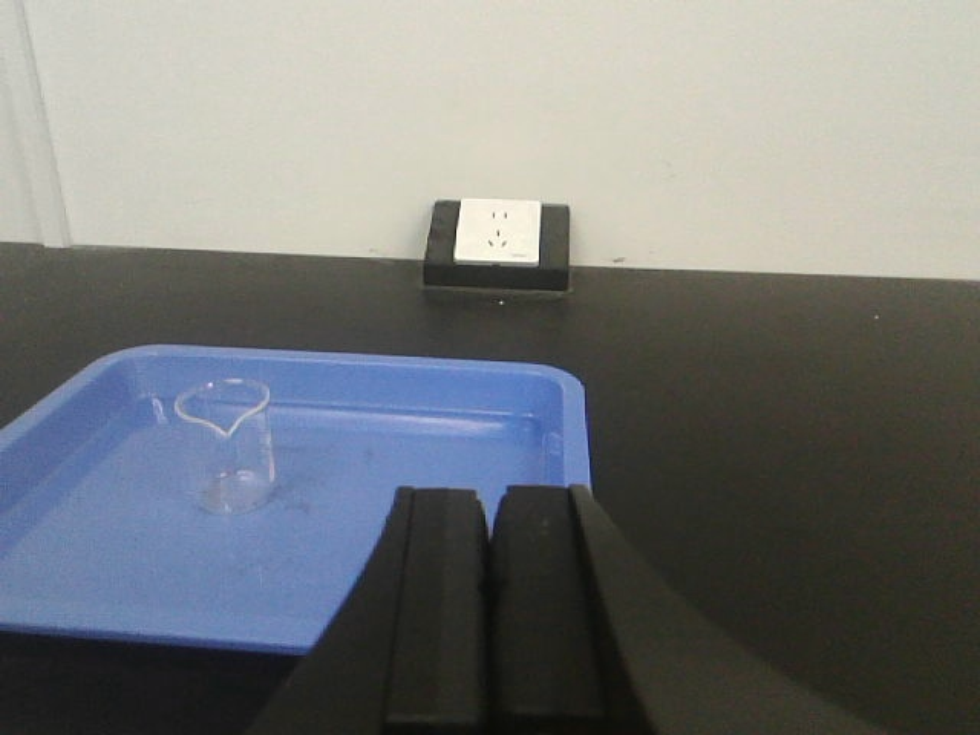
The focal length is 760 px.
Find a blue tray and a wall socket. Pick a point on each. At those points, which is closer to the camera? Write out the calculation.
Blue tray: at (111, 555), depth ≈ 38.9 cm
Wall socket: at (498, 230), depth ≈ 78.5 cm
Compare the depths: 38.9 < 78.5
Closer: blue tray
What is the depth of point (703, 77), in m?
0.76
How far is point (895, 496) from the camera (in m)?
0.45
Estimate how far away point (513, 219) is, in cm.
79.7
